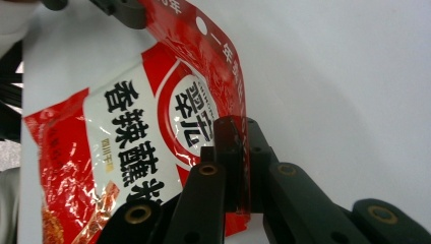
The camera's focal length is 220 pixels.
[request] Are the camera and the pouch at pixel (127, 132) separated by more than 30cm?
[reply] No
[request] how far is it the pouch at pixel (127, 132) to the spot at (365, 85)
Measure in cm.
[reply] 15.8cm
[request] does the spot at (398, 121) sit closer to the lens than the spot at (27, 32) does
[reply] Yes
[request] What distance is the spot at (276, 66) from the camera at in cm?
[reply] 14.8cm
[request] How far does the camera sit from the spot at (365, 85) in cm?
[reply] 12.7cm
